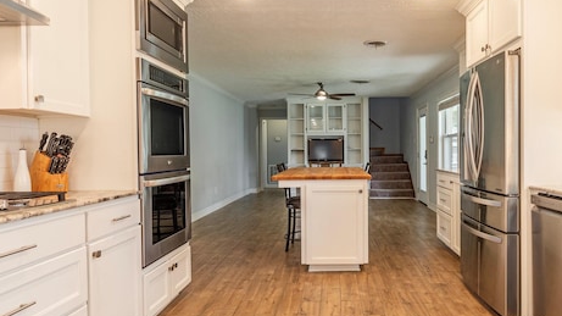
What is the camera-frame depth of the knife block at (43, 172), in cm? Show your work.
Edges: (43, 152), (43, 192)
True size across the line of sight: about 22.5 cm
Size in pixels = 192 - 152 = 40 px
Focal length: about 380 px
Distance from the camera = focal length * true size / size in pixels = 380 * 22.5 / 40 = 213.8 cm
